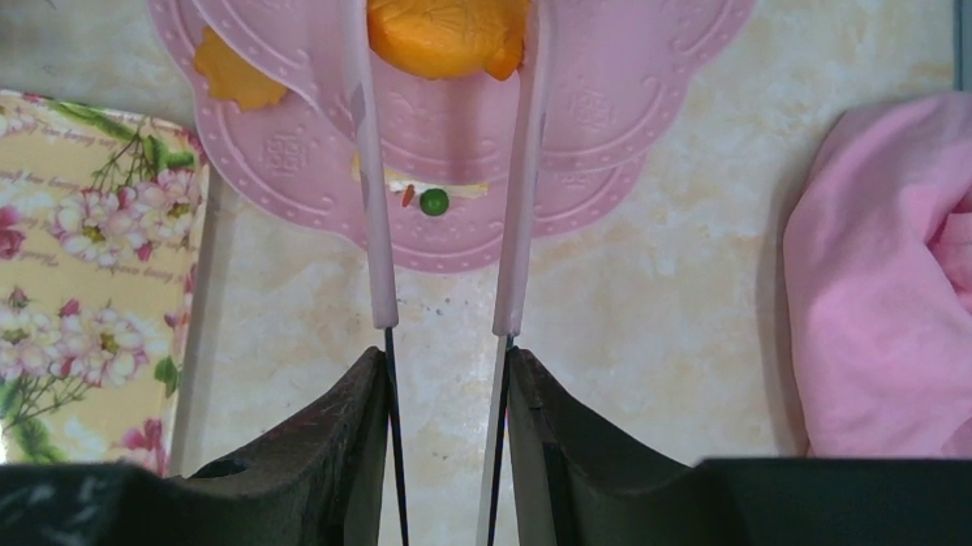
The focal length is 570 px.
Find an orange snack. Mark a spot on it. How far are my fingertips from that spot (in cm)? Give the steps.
Where the fingertips would meet: at (454, 359), depth ≈ 14.9 cm
Orange snack: at (447, 20), depth ≈ 13.8 cm
Ahead = object depth - fingertip depth = 13.8 - 14.9 = -1.1 cm
Right of the fingertips ≈ -0.1 cm
Down from the fingertips ≈ -8.5 cm
Total distance = √(ahead² + right² + down²) = √((-1.1)² + (-0.1)² + (-8.5)²) = 8.6 cm
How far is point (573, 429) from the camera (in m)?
0.090
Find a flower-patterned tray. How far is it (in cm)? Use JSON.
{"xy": [64, 185], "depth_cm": 25.5}
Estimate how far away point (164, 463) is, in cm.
25.0
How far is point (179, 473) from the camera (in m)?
0.267
